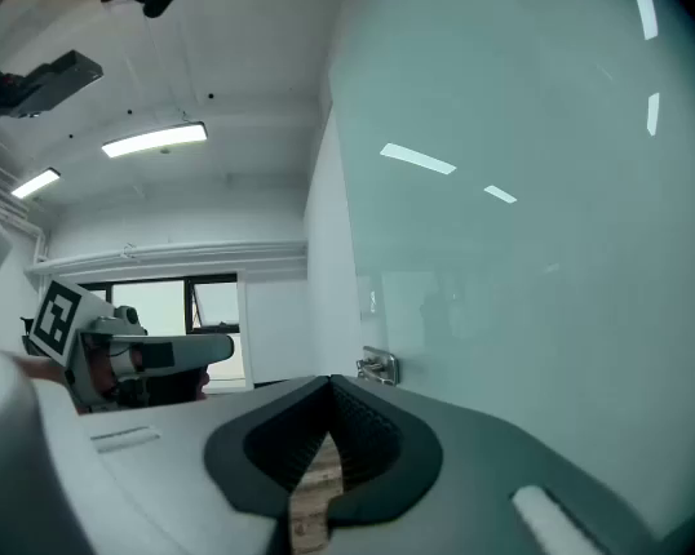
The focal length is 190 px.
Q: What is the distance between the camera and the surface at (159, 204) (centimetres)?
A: Roughly 203.6cm
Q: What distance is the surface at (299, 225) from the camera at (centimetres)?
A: Roughly 272.4cm
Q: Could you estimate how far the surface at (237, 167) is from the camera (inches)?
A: Roughly 90.8in
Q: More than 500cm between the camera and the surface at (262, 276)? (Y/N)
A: N
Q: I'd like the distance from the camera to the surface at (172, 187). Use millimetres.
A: Roughly 2129mm
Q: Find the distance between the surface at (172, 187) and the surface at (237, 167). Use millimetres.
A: Roughly 1103mm
